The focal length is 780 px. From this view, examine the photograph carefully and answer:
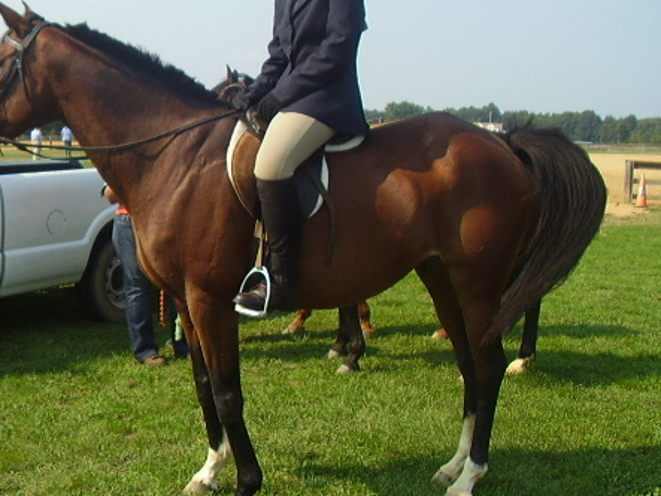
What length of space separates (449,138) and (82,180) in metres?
4.69

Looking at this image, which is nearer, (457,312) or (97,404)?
(457,312)

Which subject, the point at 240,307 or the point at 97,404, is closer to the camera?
the point at 240,307

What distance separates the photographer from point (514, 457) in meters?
4.92

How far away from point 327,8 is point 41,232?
443 cm

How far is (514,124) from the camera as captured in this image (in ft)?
16.6

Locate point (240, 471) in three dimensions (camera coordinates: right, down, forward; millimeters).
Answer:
(-468, 1162, 4100)

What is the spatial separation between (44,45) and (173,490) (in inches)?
99.2

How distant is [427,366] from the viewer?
6.83 metres

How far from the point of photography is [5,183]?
274 inches

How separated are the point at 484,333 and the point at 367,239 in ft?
2.91

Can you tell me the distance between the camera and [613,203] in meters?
22.4

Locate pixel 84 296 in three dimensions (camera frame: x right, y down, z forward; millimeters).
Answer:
(-2563, 503, 8071)

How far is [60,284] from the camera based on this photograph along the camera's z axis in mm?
7636

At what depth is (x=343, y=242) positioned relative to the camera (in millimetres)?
4086

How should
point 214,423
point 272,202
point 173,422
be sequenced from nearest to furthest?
point 272,202 < point 214,423 < point 173,422

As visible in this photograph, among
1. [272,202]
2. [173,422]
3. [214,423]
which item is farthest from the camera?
[173,422]

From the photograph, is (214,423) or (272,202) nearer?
(272,202)

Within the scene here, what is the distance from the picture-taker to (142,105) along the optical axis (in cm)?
411

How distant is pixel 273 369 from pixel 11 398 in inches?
82.4

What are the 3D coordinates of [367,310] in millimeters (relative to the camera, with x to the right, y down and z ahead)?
(373, 618, 7845)

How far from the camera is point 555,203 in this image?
183 inches

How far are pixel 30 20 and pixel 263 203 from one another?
1.64m
